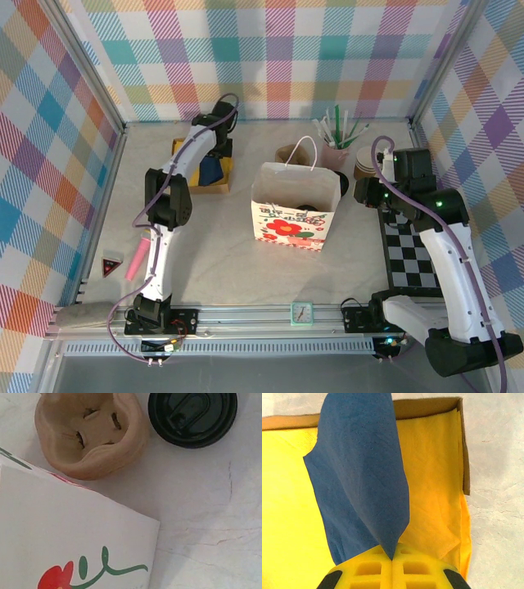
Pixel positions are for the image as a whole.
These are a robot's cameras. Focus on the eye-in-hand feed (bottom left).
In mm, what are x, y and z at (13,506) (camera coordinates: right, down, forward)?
(-46, 6, 130)

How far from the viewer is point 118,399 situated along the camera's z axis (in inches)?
12.96

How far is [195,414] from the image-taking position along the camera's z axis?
0.358 metres

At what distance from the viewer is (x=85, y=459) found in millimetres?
324

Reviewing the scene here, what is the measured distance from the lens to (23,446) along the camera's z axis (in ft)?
1.476

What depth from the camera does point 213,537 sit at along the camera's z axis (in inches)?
13.93

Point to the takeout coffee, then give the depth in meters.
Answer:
(192, 402), 0.360 meters

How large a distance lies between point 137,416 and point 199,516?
127 mm

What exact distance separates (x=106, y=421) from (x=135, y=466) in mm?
63

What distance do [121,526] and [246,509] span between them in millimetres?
158

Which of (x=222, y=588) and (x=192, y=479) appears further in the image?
(x=192, y=479)

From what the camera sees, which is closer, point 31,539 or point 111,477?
point 31,539

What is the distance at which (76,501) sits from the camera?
18.5 cm

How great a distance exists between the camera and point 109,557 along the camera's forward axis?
23.8 centimetres

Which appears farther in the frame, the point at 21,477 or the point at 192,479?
the point at 192,479

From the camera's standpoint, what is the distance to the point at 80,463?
0.325 meters

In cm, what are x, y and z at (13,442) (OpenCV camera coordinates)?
(-16.0, -6.6, 45.6)
